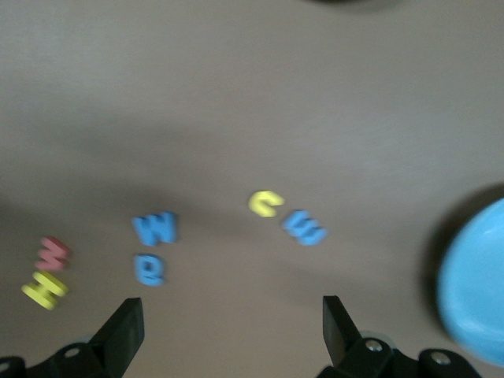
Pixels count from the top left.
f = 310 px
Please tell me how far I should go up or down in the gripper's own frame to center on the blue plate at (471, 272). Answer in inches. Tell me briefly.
Shift 1.8 inches down.
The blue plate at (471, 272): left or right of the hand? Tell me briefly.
Right, that's it.
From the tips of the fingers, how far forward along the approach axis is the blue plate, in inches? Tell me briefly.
Something like 6.0 inches.
